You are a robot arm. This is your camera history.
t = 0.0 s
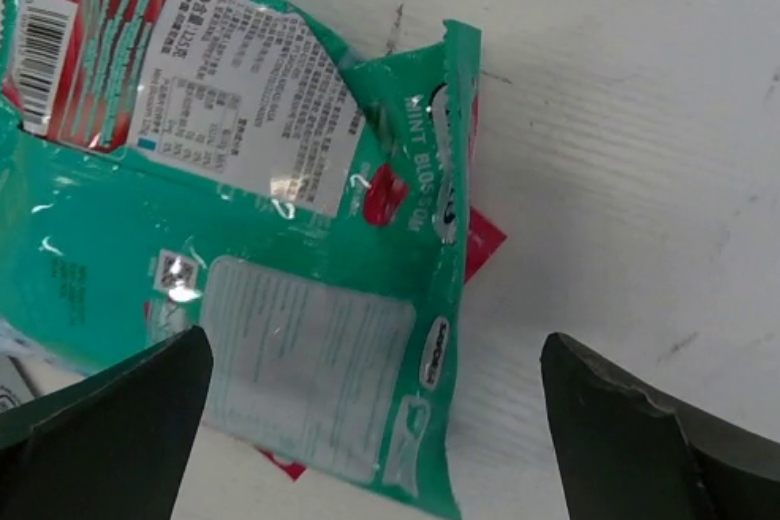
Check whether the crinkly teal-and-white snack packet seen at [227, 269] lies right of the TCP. No.
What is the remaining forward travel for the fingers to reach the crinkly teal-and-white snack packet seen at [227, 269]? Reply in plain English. Roughly 25 millimetres.
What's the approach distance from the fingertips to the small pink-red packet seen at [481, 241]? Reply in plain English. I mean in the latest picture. Estimated 44 millimetres.
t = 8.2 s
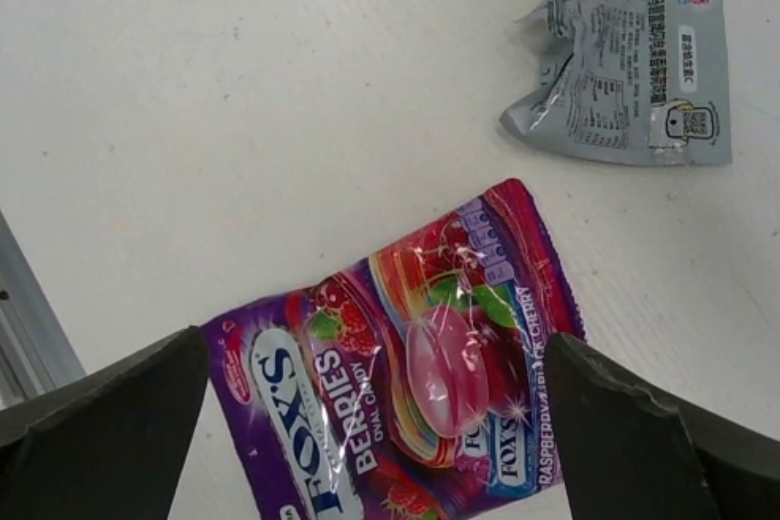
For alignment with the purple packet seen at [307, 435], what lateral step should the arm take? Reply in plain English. Close to 34 millimetres left.
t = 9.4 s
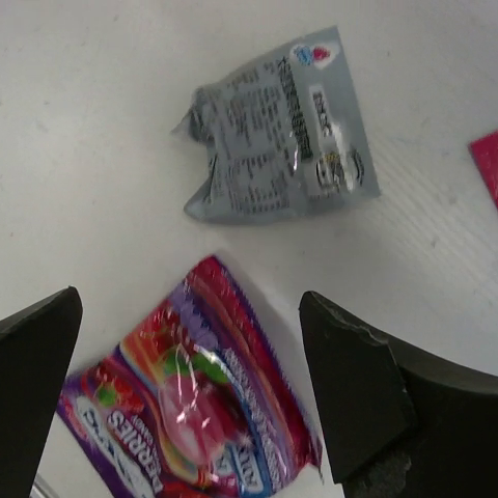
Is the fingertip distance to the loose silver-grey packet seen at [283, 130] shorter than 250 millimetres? Yes.
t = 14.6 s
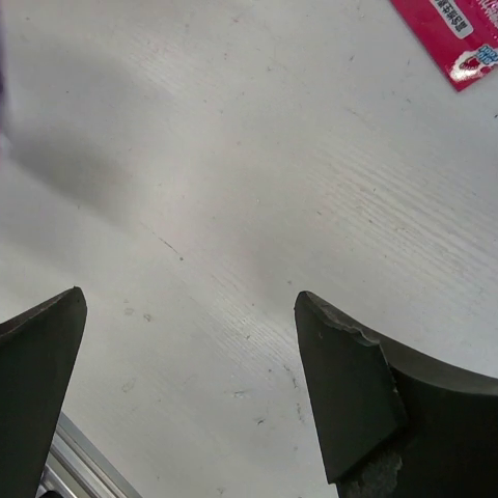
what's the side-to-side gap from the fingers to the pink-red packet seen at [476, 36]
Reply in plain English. 146 millimetres right, approximately.
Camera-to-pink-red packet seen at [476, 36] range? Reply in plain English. I'd say 210 millimetres.
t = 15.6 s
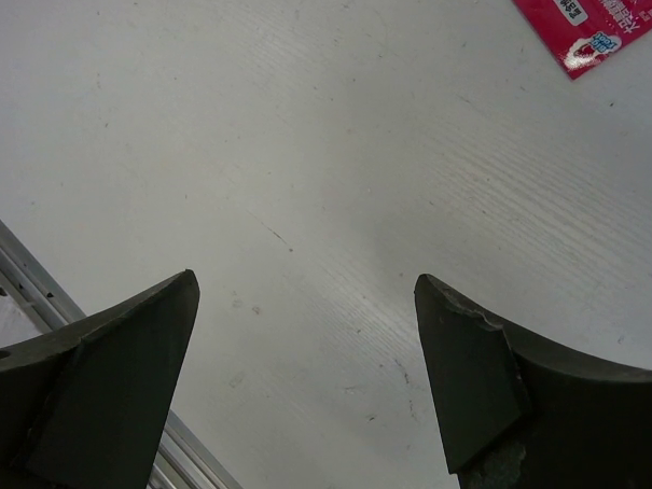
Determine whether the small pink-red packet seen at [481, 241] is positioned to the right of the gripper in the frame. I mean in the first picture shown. Yes.
